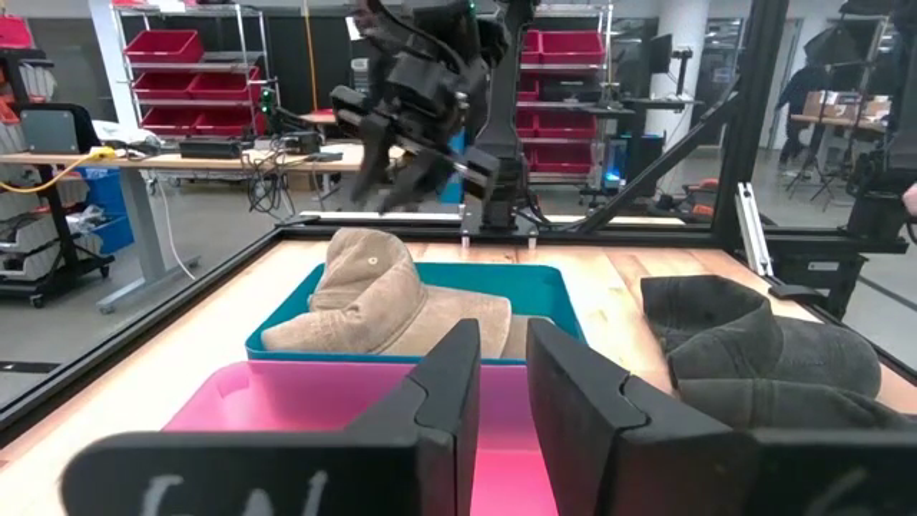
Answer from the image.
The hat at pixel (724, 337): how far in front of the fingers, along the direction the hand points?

about 23.8 centimetres

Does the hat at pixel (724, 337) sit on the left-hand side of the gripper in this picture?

no

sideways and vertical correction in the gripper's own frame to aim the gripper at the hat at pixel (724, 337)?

right: 20.4 centimetres; down: 13.2 centimetres

